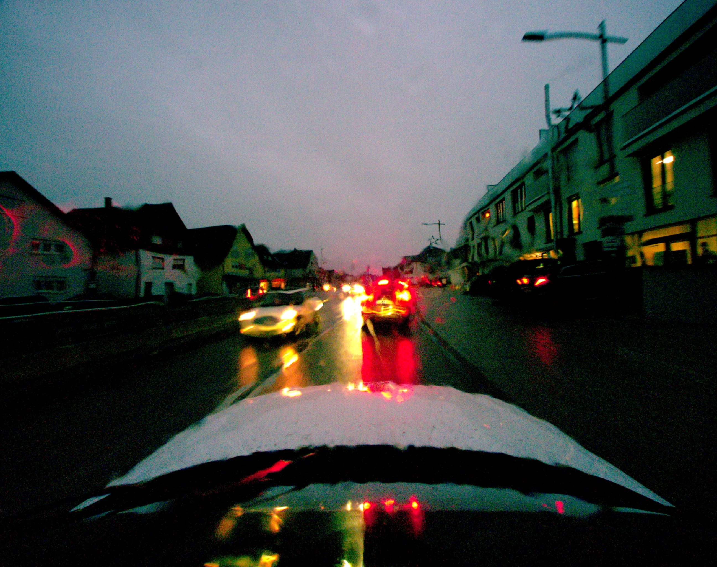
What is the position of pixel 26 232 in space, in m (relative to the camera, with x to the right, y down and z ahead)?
(-24.38, -3.52, 19.40)

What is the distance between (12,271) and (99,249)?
12.1 m

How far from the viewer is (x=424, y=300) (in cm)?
2039

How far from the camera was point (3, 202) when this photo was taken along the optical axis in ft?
60.1

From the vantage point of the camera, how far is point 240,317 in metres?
11.1

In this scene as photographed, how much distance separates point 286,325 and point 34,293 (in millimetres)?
24913

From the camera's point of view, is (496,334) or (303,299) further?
(303,299)

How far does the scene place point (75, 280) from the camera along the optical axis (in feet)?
73.9

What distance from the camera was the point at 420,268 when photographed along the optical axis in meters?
78.2

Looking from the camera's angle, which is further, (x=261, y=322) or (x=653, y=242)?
(x=653, y=242)

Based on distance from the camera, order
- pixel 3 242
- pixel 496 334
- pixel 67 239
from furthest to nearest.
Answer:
pixel 67 239, pixel 3 242, pixel 496 334

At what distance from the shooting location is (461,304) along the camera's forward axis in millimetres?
14564

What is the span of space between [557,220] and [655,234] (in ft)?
16.1

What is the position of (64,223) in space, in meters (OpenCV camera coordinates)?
(-24.29, -4.67, 21.78)

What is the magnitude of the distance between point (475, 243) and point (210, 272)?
1546 inches

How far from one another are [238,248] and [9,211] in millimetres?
27800

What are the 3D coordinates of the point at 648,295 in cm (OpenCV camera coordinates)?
(794, 38, 747)

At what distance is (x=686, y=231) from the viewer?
10179 mm

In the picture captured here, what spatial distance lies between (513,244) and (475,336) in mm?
20727

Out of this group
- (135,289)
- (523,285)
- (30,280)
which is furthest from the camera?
(135,289)

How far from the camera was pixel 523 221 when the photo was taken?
22266 mm

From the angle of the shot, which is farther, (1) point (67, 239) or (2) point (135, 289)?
(2) point (135, 289)

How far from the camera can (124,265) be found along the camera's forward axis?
97.1ft
